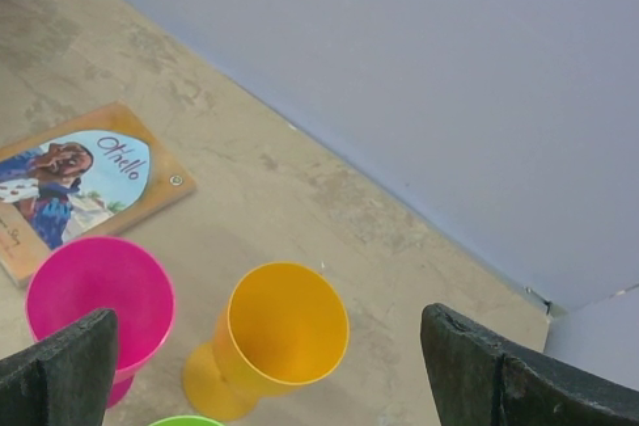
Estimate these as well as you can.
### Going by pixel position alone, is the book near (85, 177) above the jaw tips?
Yes.

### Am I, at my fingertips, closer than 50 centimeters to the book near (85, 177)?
Yes.

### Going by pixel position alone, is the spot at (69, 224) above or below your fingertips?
Above.

